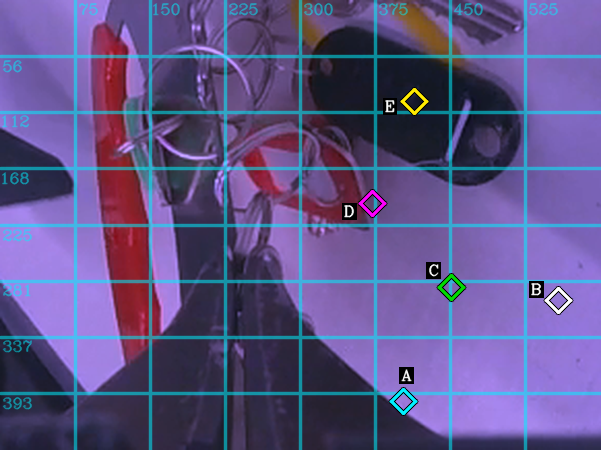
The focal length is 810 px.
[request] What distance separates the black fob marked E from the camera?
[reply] 166 millimetres
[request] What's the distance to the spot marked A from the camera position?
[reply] 204 millimetres
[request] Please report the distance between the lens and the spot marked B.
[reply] 162 millimetres
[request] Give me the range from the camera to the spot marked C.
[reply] 181 millimetres
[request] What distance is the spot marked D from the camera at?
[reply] 190 millimetres
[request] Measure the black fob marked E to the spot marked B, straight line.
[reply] 48 millimetres
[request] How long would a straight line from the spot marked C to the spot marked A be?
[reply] 39 millimetres
